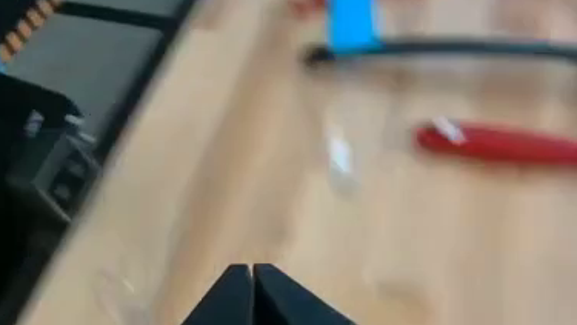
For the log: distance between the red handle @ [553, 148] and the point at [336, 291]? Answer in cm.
About 16.4 centimeters.
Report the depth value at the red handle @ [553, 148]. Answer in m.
About 0.338 meters.
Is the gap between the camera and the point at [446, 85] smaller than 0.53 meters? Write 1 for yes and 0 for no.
1
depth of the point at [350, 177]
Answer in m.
About 0.340 meters.
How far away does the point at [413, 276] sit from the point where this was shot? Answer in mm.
About 300 millimeters.
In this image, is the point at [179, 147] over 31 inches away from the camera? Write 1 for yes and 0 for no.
0
